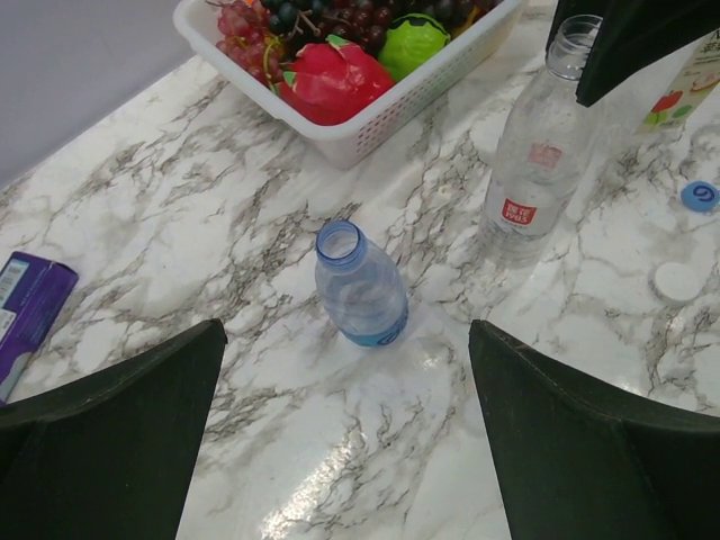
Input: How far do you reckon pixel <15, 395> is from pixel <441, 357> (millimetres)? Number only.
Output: 400
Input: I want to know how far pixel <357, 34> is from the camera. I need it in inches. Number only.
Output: 17.5
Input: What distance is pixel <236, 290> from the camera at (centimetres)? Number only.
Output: 43.6
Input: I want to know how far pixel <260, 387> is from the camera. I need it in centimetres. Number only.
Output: 39.6
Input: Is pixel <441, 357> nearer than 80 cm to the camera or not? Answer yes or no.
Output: Yes
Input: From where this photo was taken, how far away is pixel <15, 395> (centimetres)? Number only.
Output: 41.1
